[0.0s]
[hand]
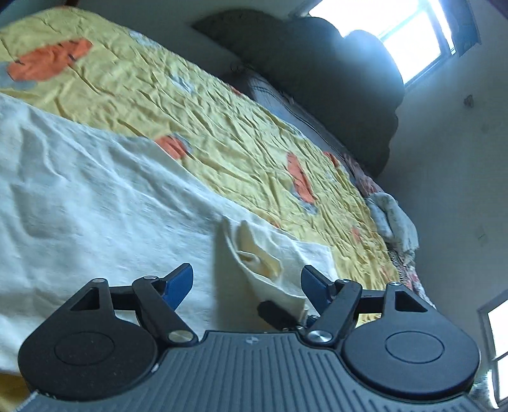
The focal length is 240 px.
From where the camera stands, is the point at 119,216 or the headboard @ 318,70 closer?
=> The point at 119,216
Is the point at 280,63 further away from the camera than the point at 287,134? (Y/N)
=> Y
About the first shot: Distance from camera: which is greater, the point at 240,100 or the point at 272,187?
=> The point at 240,100
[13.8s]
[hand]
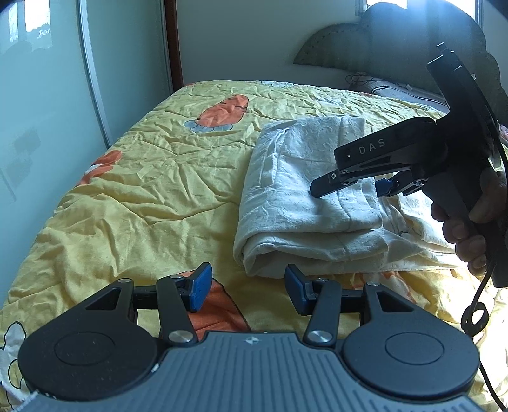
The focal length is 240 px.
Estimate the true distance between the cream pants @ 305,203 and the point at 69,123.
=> 759 mm
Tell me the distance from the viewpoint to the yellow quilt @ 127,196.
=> 263 mm
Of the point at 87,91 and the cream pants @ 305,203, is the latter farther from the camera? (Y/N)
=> N
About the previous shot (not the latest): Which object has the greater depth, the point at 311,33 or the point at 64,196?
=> The point at 311,33
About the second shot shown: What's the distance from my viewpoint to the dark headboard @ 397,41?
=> 967 mm
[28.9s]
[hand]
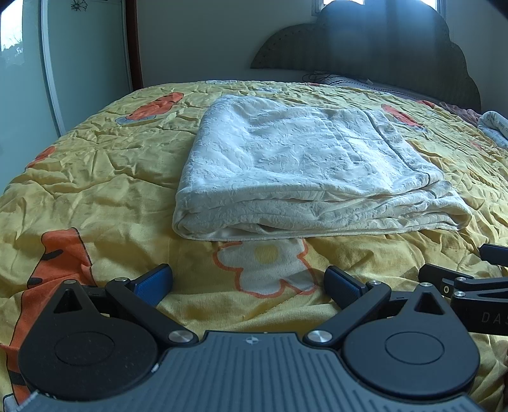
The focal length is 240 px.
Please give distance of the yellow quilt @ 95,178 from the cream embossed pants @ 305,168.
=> 228 mm
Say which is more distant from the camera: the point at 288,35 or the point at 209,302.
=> The point at 288,35
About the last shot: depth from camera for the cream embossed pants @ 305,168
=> 208 mm
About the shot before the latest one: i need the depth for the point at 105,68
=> 664 mm
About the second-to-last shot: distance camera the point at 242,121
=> 427 mm
